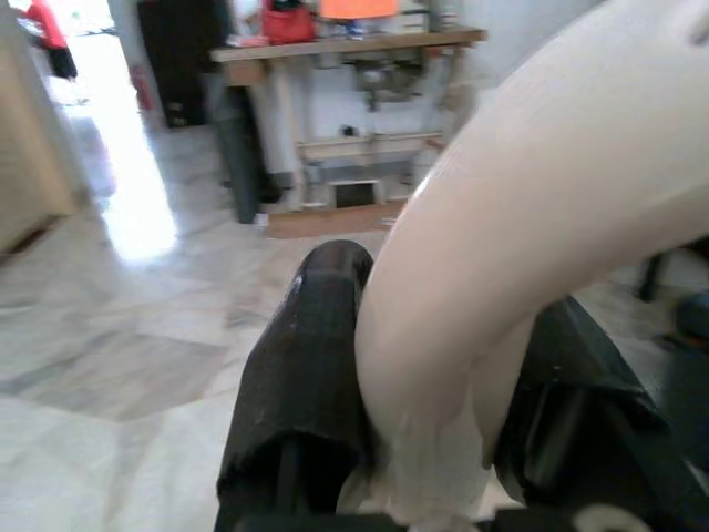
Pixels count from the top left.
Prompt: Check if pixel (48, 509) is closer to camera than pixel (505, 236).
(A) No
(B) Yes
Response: (A)

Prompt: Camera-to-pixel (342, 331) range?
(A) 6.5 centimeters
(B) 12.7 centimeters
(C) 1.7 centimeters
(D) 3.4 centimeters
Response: (A)

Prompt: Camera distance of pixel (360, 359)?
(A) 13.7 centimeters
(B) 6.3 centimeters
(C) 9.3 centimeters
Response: (B)

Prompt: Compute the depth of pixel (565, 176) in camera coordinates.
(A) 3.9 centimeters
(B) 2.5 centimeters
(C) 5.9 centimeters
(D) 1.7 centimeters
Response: (C)

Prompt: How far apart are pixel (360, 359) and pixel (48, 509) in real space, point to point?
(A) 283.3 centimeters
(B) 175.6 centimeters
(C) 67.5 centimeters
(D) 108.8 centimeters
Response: (D)

